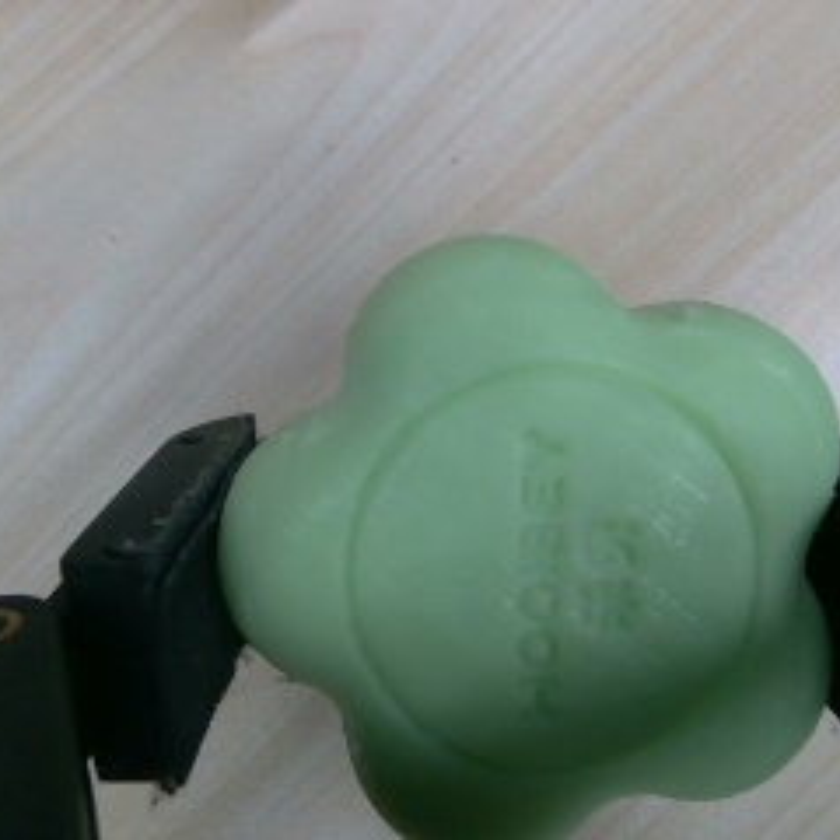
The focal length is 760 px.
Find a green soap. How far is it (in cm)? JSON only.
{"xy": [516, 530], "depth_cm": 7.0}
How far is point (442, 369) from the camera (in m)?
0.07
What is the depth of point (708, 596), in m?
0.07
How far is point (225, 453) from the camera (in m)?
0.08
